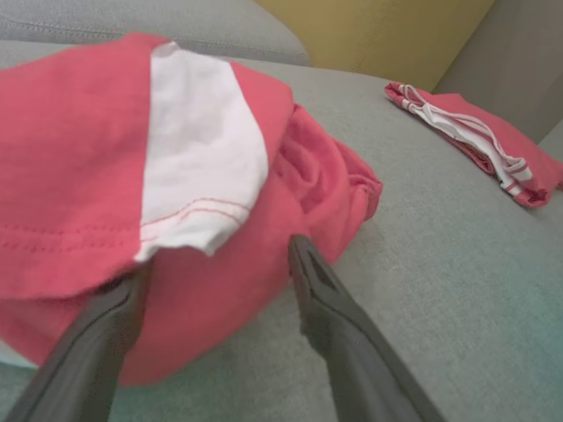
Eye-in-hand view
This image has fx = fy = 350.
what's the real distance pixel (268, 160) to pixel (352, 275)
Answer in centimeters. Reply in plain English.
From pixel (268, 160) to pixel (352, 275) it is 9.8 centimeters.
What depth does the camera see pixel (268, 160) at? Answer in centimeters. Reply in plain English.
From where the picture was taken, pixel (268, 160) is about 11.1 centimeters away.
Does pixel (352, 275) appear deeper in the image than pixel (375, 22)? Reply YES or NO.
NO
